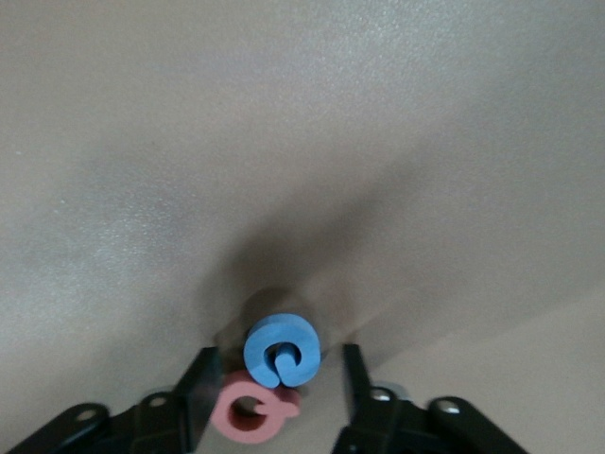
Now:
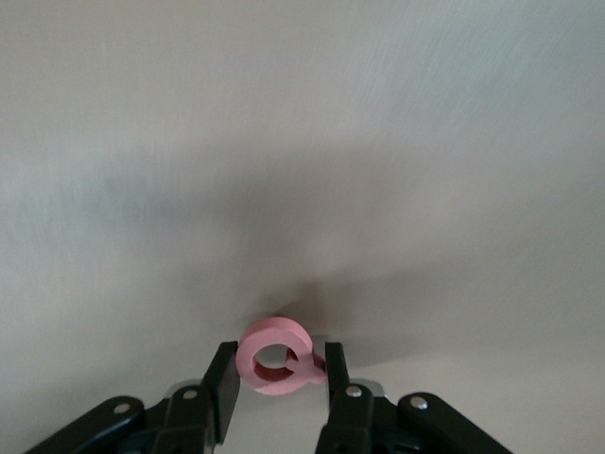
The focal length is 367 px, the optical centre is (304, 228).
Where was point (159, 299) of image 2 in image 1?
[129, 348]
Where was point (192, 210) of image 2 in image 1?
[121, 248]
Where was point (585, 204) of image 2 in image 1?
[527, 89]
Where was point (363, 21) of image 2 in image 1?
out of view
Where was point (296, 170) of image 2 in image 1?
[206, 169]
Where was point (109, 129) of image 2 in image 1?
[3, 197]
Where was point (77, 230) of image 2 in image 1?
[20, 309]
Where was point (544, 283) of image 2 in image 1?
[514, 191]
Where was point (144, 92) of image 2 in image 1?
[20, 146]
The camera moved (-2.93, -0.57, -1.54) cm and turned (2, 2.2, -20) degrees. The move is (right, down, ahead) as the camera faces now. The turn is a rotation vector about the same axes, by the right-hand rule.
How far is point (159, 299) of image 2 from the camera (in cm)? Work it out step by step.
In image 1: (129, 348)
Lens distortion: small
With the camera's turn undone = (129, 348) rotated by (-2, -2.2, 20) degrees = (76, 293)
Disparity in x = 76 - 159 = -83 px
Pixels from centre = 76 - 304 = -228 px
Depth = (focal length * move right - pixels from centre * move ahead) / disparity = (367 * (-2.93) - (-228) * (-1.54)) / (-83) = (-1075.31 - 351.12) / (-83) = -1426.43 / (-83) = 17.2 cm
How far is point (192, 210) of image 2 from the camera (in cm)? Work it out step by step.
In image 1: (121, 248)
Lens distortion: small
With the camera's turn undone = (121, 248) rotated by (-2, -2.2, 20) degrees = (105, 194)
Disparity in x = 105 - 192 = -87 px
Pixels from centre = 105 - 304 = -199 px
Depth = (focal length * move right - pixels from centre * move ahead) / disparity = (367 * (-2.93) - (-199) * (-1.54)) / (-87) = (-1075.31 - 306.46) / (-87) = -1381.77 / (-87) = 15.9 cm
